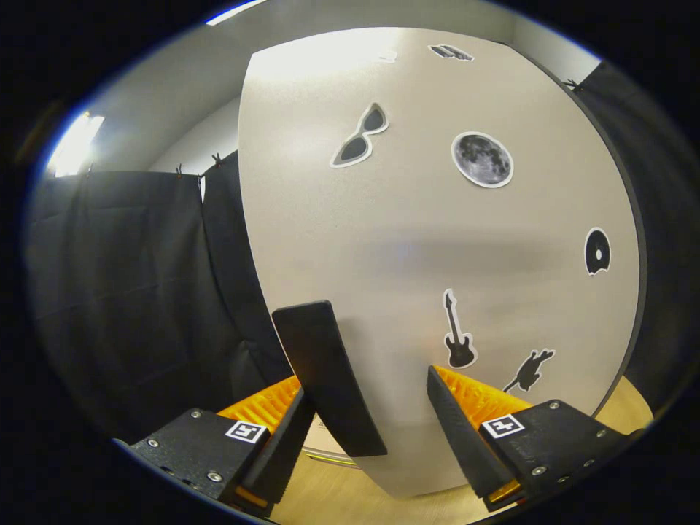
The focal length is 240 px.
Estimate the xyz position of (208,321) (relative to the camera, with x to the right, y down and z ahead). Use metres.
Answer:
(-0.744, 0.342, 1.056)

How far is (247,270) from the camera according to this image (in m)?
1.055

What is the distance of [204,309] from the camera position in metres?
1.061

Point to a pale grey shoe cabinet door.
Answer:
[421,241]

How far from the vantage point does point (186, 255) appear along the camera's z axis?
1072 millimetres

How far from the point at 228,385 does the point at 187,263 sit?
76.4cm

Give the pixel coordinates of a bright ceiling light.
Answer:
[74, 144]

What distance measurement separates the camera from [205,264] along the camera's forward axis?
113.9 cm

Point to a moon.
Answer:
[482, 160]

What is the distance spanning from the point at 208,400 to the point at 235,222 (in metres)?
1.057

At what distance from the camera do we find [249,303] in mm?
1067

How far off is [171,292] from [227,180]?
0.736 m

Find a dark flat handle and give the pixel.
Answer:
(327, 375)

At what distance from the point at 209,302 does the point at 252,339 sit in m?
0.321

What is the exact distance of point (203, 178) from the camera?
1.211m

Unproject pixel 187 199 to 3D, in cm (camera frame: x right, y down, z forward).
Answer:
(-97.8, -43.8, 113.6)

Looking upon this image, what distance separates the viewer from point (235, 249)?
1080mm

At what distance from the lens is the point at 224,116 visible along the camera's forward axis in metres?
1.253

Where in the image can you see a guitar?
(453,338)

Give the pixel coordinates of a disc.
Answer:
(598,251)
